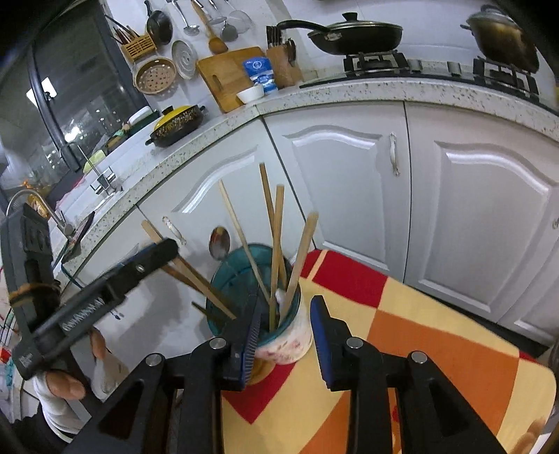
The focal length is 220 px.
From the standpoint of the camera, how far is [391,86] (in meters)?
0.280

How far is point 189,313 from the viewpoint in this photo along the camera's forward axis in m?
0.658

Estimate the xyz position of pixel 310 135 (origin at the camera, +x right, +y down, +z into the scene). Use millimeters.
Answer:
(82, -322, 553)

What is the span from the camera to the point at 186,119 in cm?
68.9

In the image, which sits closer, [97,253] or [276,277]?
[276,277]

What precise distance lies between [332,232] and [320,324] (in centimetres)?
79.1

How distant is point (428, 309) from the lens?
0.253 metres

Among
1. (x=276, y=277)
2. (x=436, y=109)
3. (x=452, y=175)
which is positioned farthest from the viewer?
(x=452, y=175)

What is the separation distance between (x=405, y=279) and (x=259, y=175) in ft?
2.163

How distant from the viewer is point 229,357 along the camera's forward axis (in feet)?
0.251

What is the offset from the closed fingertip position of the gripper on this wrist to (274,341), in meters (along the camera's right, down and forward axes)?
(-0.009, 0.057, 0.074)

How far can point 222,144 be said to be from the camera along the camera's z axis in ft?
1.818

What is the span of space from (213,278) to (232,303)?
0.136 feet

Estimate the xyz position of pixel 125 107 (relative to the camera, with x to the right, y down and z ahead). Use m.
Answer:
(-0.841, -0.758, 0.743)

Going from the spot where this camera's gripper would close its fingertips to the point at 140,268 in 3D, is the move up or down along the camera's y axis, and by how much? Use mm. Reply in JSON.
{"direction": "up", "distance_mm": 22}

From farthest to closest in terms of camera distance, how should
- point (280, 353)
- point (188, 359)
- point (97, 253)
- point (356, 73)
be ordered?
point (356, 73)
point (97, 253)
point (280, 353)
point (188, 359)

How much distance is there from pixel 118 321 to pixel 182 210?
391mm

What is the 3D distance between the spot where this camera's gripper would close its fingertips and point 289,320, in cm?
8.7

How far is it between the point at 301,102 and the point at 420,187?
0.360m

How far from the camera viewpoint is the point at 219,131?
1.684 feet

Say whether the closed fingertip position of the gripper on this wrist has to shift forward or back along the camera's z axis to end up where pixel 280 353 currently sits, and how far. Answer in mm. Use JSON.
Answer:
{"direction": "forward", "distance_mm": 106}

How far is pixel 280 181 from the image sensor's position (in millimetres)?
759

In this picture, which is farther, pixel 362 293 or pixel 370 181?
pixel 370 181

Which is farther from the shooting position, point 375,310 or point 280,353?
point 375,310

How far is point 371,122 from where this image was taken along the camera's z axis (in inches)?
15.52

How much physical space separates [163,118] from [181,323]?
0.816 meters

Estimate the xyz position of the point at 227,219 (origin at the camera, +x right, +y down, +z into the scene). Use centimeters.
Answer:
(-16.9, -8.9, 66.0)
